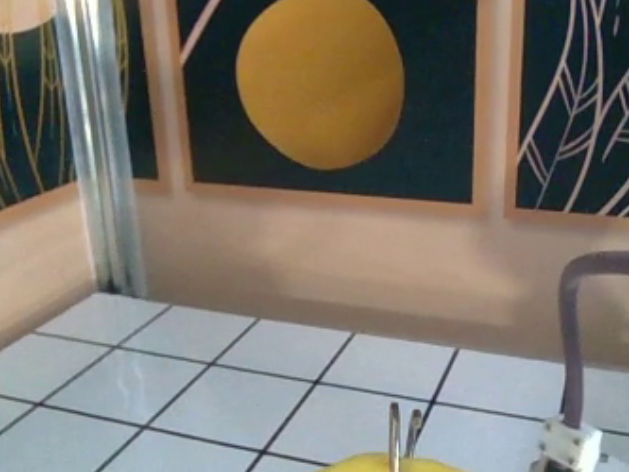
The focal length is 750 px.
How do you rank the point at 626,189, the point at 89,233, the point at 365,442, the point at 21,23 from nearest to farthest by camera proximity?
the point at 365,442 < the point at 626,189 < the point at 21,23 < the point at 89,233

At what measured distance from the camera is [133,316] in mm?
769

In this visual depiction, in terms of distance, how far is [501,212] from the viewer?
70.9 centimetres

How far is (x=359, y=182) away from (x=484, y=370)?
0.762 ft

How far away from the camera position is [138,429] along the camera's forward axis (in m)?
0.58

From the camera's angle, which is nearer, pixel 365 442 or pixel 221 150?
pixel 365 442

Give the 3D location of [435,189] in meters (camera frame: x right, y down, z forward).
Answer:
(0.119, -0.045, 0.727)

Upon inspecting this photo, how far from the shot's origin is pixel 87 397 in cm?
63.0

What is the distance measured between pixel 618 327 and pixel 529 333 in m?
0.09

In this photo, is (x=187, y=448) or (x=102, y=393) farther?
(x=102, y=393)

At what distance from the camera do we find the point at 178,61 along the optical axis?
791mm

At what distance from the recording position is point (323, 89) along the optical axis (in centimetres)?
73.9

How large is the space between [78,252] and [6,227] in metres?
0.11

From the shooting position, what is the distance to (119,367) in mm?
671

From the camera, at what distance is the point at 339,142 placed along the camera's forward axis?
2.465ft

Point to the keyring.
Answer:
(395,452)

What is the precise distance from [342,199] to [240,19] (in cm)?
20.6

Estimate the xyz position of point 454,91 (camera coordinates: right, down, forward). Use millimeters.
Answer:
(131, -135, 690)
